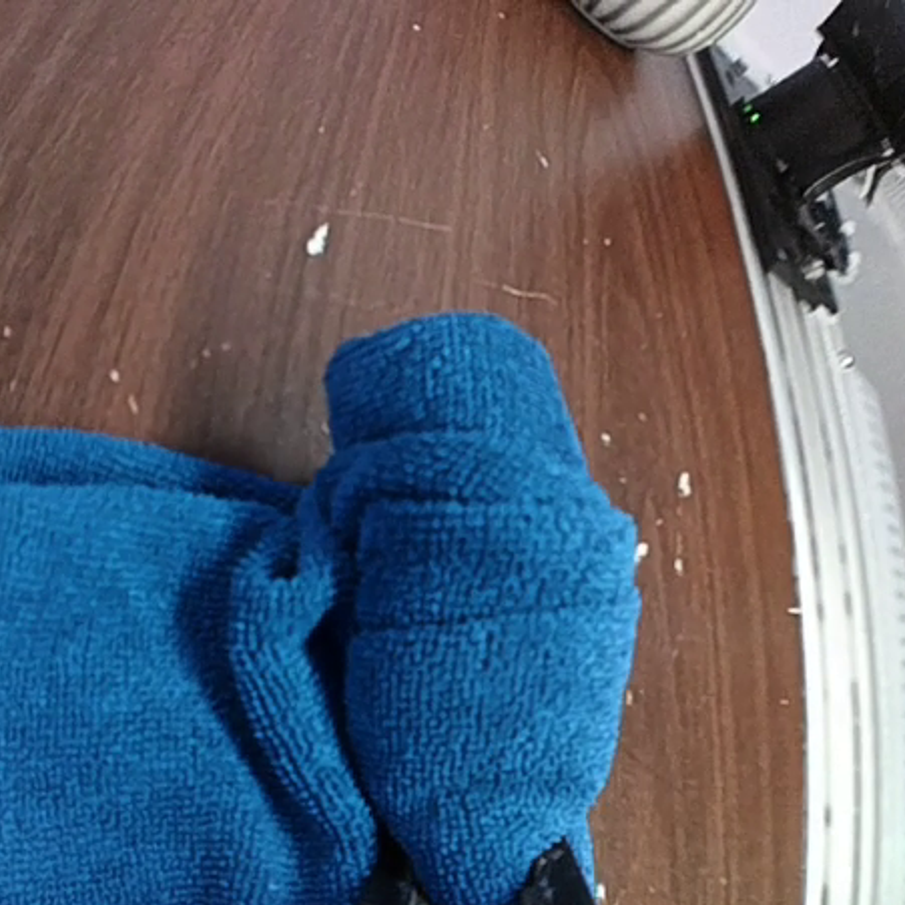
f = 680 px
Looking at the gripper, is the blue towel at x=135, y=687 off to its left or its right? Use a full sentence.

To bring the tool in line with the blue towel at x=135, y=687, nudge it left.

